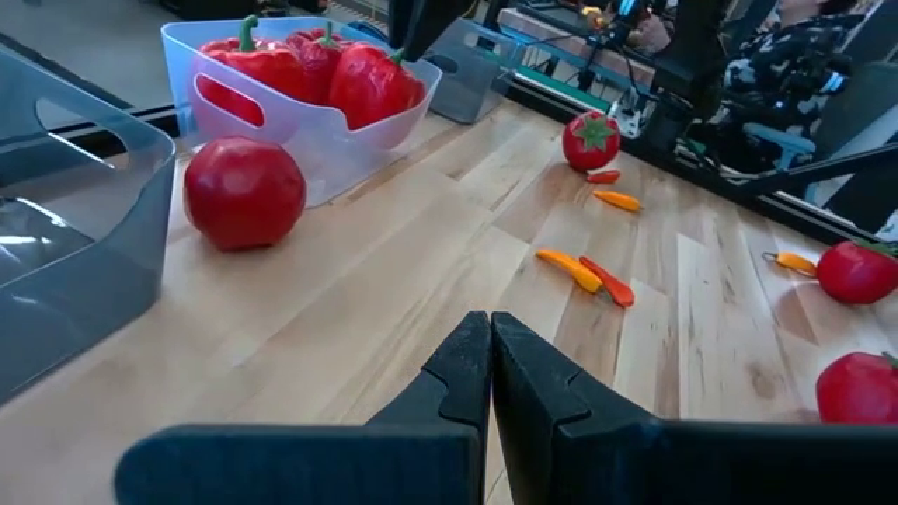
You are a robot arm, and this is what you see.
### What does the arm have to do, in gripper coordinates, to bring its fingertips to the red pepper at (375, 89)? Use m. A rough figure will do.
0.07 metres left, 0.06 metres up and 0.28 metres forward

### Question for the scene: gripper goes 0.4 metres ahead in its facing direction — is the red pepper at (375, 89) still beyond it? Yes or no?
No

